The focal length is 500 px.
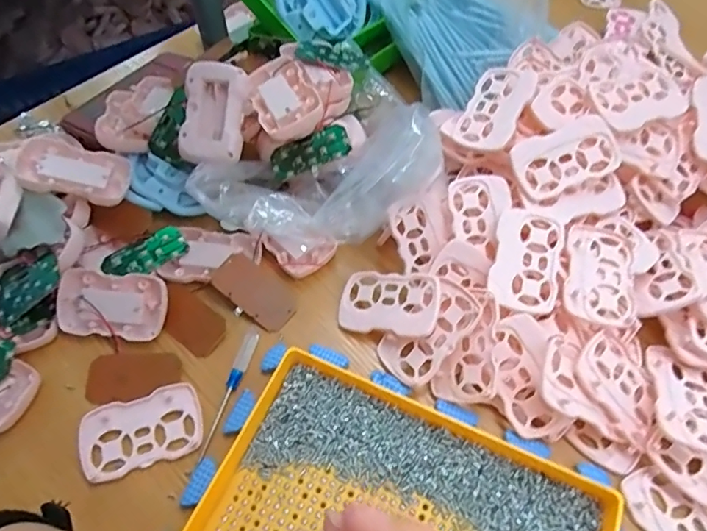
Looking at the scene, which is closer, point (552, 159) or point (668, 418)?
point (668, 418)

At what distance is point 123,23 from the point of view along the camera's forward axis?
1.235 metres

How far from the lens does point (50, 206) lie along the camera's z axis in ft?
1.376

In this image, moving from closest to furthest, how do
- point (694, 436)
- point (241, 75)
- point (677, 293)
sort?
point (694, 436) → point (677, 293) → point (241, 75)

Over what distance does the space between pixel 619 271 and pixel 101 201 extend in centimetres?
44.7

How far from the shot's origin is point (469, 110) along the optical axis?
0.468 m

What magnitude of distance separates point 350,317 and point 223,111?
212mm

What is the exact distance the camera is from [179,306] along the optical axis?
1.425 feet

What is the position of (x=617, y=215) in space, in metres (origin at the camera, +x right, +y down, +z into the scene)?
(0.231, -0.043, 0.433)

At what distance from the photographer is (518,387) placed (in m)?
0.378

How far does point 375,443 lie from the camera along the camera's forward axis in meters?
0.352

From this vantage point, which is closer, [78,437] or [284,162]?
[78,437]

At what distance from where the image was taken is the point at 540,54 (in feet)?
1.647

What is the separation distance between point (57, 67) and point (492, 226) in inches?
44.44

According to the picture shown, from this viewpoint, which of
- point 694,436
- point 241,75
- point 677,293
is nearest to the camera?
point 694,436

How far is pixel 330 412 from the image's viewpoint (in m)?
0.362

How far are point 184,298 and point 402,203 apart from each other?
0.683 feet

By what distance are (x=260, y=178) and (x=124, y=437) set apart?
245 millimetres

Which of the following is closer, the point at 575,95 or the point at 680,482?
the point at 680,482

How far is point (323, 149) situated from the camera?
44.8cm

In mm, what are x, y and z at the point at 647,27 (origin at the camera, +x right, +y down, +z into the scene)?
(358, -290, 606)

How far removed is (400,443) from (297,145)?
0.272 m

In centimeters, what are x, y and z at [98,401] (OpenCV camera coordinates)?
(-20.2, 10.7, 39.4)
